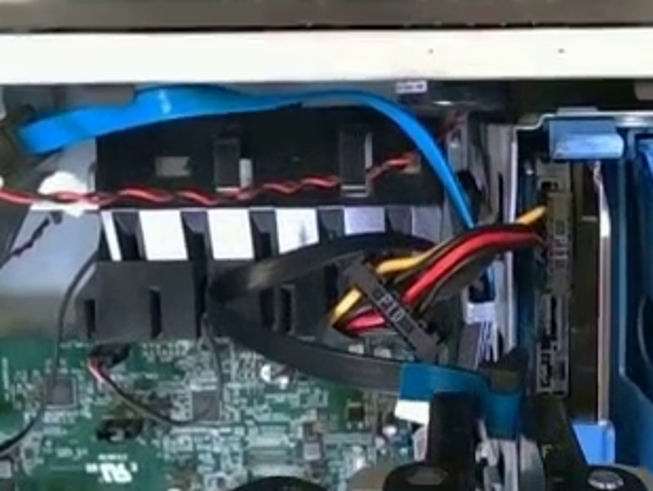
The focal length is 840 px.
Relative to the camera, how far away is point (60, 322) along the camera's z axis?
356 mm

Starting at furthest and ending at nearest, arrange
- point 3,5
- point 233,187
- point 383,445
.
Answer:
1. point 383,445
2. point 233,187
3. point 3,5

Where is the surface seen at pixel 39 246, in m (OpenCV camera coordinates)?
(-0.118, 0.000, 0.363)

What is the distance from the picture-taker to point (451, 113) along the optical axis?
241 mm

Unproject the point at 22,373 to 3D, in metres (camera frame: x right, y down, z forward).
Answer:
(-0.123, 0.051, 0.360)

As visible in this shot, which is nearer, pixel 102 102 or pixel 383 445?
pixel 102 102

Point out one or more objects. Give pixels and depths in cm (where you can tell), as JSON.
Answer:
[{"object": "blue flat cable", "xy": [163, 108]}, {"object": "disk", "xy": [573, 288], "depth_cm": 19.9}]

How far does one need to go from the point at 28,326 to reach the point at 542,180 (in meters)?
0.250

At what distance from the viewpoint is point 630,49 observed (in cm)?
17.2

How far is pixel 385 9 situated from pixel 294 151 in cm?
8.0

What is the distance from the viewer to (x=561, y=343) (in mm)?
203

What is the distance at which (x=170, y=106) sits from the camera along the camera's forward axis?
0.191 metres

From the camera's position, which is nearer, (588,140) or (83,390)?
(588,140)

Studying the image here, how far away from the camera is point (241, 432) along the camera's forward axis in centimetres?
35.6

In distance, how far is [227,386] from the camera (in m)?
0.354

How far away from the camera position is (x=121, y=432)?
352 mm

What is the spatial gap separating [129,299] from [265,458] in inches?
4.64

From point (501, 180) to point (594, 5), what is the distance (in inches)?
2.25
